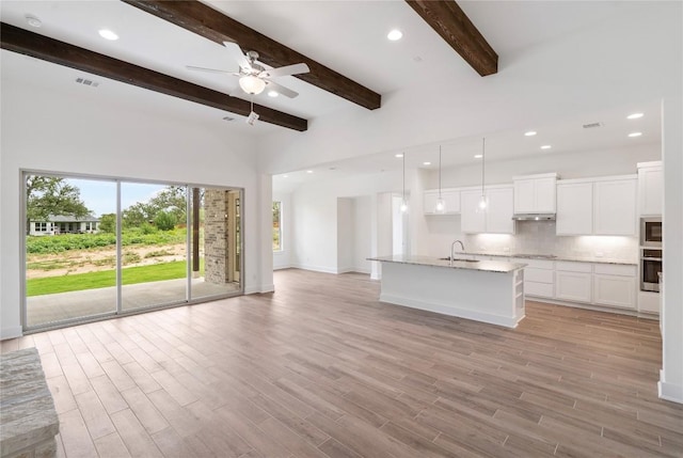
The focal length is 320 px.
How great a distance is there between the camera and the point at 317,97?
5.07 meters

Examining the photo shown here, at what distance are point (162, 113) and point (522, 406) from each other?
6532 mm

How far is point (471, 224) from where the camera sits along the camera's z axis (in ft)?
24.0

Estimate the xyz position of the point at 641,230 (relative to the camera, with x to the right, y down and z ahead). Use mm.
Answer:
(4732, 17, 5070)

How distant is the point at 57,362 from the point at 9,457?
2774mm

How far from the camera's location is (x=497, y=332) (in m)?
4.53

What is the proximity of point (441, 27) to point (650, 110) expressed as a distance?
8.67ft

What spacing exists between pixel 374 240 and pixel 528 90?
5.89 m

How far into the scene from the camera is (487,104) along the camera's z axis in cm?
402

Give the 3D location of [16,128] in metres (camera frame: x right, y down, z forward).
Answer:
(-4.50, -1.39, 4.45)

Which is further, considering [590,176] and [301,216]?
[301,216]

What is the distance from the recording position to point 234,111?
520 centimetres

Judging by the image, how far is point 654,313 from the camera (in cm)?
514

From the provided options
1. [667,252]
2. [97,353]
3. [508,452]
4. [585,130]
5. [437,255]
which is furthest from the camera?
[437,255]

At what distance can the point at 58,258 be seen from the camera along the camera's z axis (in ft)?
16.4

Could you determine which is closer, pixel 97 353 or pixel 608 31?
pixel 608 31

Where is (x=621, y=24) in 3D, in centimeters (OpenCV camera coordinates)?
(276, -202, 318)

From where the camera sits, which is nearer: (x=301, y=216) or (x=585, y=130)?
(x=585, y=130)

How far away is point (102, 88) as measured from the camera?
459cm

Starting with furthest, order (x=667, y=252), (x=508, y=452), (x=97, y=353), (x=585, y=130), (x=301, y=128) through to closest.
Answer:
(x=301, y=128), (x=585, y=130), (x=97, y=353), (x=667, y=252), (x=508, y=452)

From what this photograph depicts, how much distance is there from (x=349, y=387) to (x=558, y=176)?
19.4 ft

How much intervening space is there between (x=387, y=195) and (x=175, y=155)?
5434 millimetres

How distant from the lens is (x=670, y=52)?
9.66 ft
